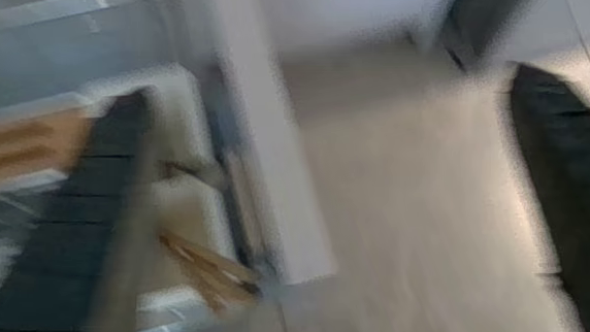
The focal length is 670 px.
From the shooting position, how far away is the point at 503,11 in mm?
859

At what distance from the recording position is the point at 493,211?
3.403 ft

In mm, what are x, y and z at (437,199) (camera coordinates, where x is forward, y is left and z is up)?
(1039, -220, -51)

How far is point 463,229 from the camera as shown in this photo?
103.0 cm

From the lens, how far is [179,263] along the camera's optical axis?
463 mm

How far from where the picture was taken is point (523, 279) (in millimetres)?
1013

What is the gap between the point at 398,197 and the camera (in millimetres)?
1038

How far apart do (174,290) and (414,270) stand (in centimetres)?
61.8

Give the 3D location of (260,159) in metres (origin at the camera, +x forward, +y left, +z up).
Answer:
(0.295, 0.015, 0.003)

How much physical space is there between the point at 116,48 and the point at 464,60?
1.796 ft

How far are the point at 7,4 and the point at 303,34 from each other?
1.284ft

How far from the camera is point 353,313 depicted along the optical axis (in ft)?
3.281

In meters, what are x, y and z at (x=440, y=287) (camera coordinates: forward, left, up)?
(1.011, -0.217, -0.180)

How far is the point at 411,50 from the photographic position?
3.549 ft

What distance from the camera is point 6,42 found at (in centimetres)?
71.1
